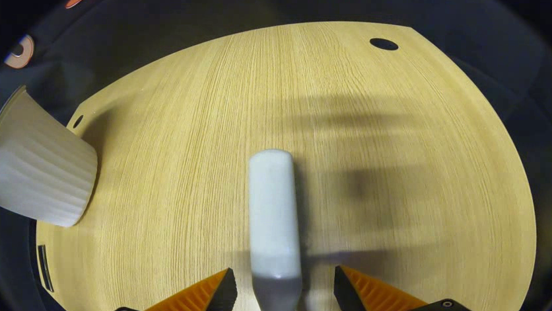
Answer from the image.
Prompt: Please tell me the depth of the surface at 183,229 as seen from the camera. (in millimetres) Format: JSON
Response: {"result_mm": 205}

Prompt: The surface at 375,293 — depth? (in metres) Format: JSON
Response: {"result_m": 0.091}

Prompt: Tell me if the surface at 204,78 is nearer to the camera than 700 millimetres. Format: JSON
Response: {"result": true}

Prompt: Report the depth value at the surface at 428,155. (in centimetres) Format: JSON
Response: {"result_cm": 20.3}

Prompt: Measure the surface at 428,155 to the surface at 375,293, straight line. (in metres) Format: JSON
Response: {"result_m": 0.190}

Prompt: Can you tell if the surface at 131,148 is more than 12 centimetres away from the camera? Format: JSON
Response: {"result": true}

